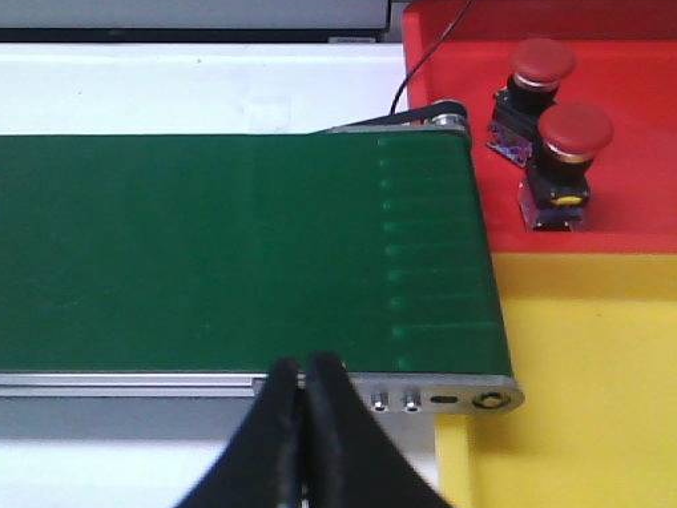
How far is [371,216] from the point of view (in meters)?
0.33

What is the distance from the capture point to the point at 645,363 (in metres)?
0.36

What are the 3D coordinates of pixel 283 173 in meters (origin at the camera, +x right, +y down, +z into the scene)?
(-0.029, -0.043, 0.351)

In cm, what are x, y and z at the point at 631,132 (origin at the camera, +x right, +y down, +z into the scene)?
(20.4, -8.5, 47.0)

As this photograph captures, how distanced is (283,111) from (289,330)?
0.24 metres

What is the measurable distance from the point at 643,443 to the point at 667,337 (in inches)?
2.61

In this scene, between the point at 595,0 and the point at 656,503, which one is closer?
the point at 656,503

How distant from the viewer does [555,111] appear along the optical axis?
36.8 centimetres

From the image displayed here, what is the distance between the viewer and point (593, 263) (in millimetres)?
369

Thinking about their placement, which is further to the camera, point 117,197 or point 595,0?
point 595,0

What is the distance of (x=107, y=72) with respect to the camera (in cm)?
51.5

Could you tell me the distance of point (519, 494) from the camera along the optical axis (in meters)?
0.32

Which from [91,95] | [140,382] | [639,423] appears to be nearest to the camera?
[140,382]

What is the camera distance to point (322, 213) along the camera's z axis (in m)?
0.34

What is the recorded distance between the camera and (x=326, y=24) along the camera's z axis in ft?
1.77

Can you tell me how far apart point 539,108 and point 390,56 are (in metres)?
0.15

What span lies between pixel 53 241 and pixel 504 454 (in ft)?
0.81

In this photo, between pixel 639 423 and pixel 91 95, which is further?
pixel 91 95

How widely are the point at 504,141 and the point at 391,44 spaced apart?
0.487 feet

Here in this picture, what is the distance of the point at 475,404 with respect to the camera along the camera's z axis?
290 mm

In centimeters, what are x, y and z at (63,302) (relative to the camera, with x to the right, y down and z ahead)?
(-12.8, 2.3, 30.1)

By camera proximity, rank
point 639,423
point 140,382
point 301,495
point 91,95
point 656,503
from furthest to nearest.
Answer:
point 91,95 > point 639,423 > point 656,503 > point 140,382 > point 301,495

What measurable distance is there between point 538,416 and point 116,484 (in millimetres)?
212
